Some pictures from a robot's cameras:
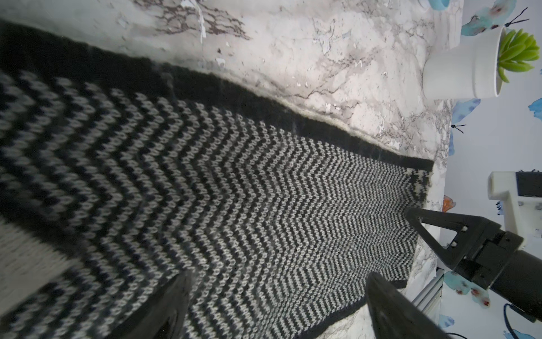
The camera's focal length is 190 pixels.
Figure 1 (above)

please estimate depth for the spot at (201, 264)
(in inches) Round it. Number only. 5
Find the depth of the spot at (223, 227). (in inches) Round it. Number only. 5
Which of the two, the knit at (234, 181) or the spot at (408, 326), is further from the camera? knit at (234, 181)
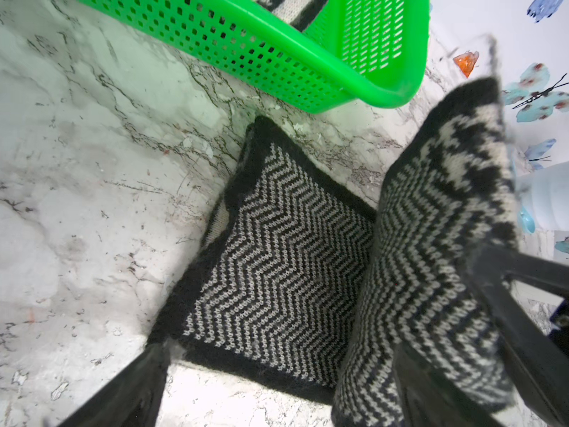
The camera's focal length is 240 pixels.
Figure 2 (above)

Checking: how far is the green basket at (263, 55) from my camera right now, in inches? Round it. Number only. 7
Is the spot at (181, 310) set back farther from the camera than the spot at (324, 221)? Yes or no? no
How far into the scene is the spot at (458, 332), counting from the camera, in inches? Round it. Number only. 5
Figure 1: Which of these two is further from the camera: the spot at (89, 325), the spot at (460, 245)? spot at (460, 245)
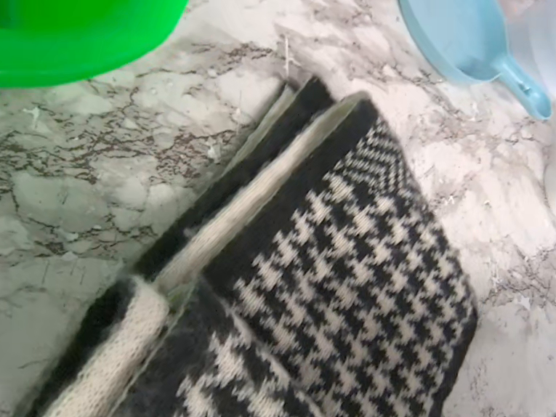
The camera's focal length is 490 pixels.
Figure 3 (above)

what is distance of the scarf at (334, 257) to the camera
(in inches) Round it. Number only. 11
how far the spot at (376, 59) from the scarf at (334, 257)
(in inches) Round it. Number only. 7
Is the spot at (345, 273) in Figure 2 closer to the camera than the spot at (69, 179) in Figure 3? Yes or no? no
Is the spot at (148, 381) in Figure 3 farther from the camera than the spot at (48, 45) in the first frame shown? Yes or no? yes
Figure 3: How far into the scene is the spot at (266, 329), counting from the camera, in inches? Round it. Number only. 10
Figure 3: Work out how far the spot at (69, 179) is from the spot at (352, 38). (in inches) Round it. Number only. 9
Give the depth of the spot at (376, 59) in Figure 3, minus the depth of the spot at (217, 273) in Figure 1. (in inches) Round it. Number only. 10
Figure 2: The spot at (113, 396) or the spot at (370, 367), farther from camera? spot at (370, 367)
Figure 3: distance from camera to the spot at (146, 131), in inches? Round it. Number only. 10
